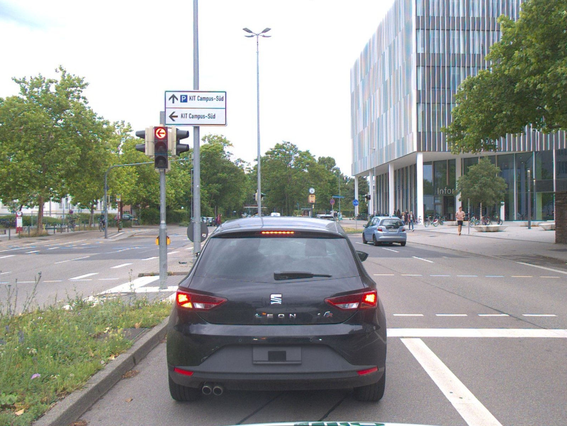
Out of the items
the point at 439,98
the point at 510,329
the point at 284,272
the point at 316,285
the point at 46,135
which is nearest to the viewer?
the point at 316,285

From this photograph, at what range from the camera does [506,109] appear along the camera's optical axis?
66.2 feet

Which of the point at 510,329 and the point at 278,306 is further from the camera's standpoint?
the point at 510,329

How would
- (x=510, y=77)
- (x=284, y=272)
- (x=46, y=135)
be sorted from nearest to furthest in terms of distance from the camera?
1. (x=284, y=272)
2. (x=510, y=77)
3. (x=46, y=135)

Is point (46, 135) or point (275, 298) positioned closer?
point (275, 298)

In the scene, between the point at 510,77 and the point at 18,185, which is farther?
the point at 18,185

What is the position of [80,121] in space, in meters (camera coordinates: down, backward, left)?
(-6.57, -44.06, 15.36)

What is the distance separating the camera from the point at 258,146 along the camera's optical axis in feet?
139

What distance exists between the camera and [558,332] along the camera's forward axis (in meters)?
7.24

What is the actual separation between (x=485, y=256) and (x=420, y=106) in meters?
46.8

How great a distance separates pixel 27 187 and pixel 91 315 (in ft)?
124

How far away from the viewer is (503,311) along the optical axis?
8.76m

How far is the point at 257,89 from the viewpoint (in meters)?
42.4

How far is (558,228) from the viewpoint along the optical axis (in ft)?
86.0

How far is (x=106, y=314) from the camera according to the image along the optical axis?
7.23 metres

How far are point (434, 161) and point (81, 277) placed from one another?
68.9 meters

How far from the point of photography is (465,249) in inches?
1017

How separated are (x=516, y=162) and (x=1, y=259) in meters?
60.0

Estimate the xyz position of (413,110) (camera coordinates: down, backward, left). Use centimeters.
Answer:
(-1127, -6563, -1511)

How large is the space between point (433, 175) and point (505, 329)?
73.6 meters

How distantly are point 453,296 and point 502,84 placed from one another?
1307 centimetres

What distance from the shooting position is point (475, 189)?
49116mm

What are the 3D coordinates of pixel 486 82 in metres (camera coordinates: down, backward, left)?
(-4.61, -20.98, -7.56)
